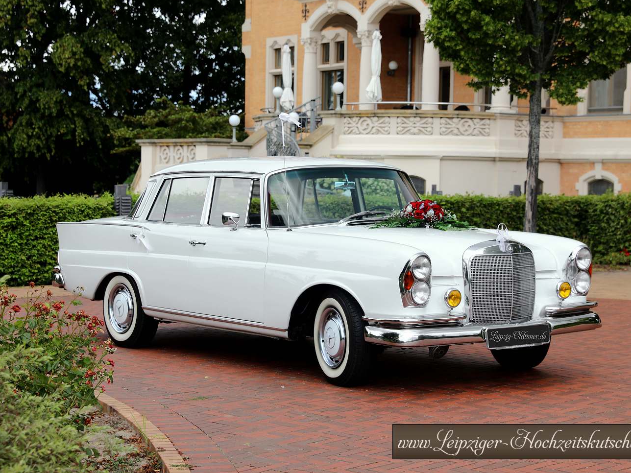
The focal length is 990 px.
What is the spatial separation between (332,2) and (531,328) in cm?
2492

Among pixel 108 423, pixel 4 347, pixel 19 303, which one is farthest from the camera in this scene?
pixel 19 303

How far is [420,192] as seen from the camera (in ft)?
78.2

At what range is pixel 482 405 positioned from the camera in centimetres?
707

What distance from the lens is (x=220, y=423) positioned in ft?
21.4

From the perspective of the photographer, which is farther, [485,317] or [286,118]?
[286,118]

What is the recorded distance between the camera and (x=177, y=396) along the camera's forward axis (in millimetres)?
7423

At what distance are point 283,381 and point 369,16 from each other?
23.4 metres

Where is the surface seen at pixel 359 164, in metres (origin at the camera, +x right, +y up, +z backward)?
(0.39, 0.65, -8.92)

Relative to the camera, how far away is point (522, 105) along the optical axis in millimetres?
27320

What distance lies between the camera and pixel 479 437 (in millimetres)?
5963

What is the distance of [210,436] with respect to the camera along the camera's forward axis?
6.18 meters

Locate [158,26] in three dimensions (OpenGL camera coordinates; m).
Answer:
(-6.65, 8.92, -42.23)

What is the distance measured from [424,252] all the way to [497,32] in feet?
34.7

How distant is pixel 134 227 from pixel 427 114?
16.4m

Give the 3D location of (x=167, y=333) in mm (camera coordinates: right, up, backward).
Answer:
(-1615, -1063, -10865)

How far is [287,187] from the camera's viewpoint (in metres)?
8.51

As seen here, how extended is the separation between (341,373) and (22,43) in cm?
3263

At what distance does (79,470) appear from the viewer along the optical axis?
14.1 ft

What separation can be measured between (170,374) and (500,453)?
3.49m

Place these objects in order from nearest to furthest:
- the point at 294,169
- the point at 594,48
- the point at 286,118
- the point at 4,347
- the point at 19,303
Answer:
1. the point at 4,347
2. the point at 294,169
3. the point at 19,303
4. the point at 594,48
5. the point at 286,118

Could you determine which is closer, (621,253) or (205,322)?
(205,322)

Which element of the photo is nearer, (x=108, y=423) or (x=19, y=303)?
(x=108, y=423)
